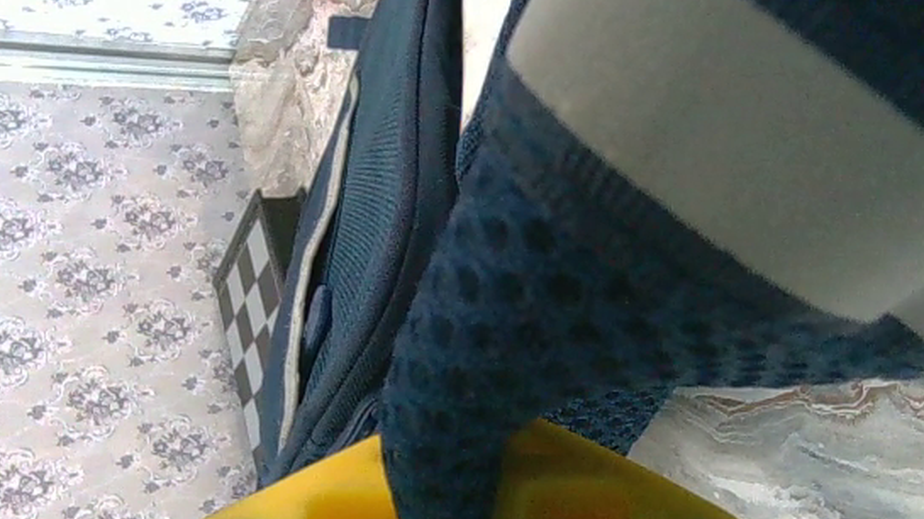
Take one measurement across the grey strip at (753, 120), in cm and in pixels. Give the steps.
Physical span ≈ 1.5 cm
Edges: (680, 218), (810, 45)
Apparent span = √((810 - 680)² + (218 - 45)²) = 216 px
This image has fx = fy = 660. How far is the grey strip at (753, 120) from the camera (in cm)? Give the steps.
Distance = focal length · physical span / apparent span = 660 · 1.5 / 216 = 4.6 cm
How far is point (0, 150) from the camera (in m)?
0.641
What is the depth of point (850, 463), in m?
0.223
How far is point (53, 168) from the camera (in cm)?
66.1
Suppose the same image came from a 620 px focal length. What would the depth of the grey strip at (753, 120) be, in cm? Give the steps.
Distance = focal length · physical span / apparent span = 620 · 1.5 / 216 = 4.3 cm
